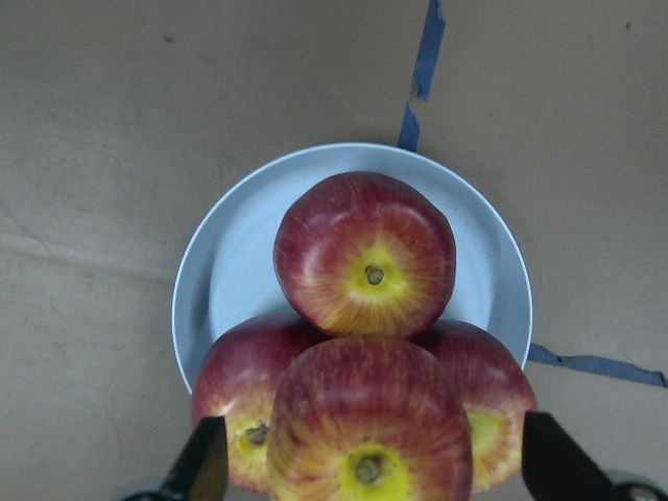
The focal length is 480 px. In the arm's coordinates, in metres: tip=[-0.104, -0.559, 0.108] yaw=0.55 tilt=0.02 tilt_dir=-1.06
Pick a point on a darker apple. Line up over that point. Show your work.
Darker apple: at (493, 386)
Going straight down, the gripper lands at: (373, 428)
Offset right in the image ≈ 0.052 m
Offset up in the image ≈ -0.003 m
Image right, in the arm's axes = (cos(yaw), sin(yaw)) = (cos(0.55), sin(0.55)) = (0.853, 0.523)
Image up, in the arm's axes = (-sin(yaw), cos(yaw)) = (-0.523, 0.853)
Move = offset right × image right + offset up × image up = 0.052 × (0.853, 0.523) + (-0.003) × (-0.523, 0.853) = (0.046, 0.025) m
Target = tip + move = (-0.104, -0.559) + (0.046, 0.025) = (-0.058, -0.534) m
Distance to move = √(0.046² + 0.025²) = 0.052 m
Lined up to begin with (within 0.02 m)? 0.052 ≥ 0.02, so no
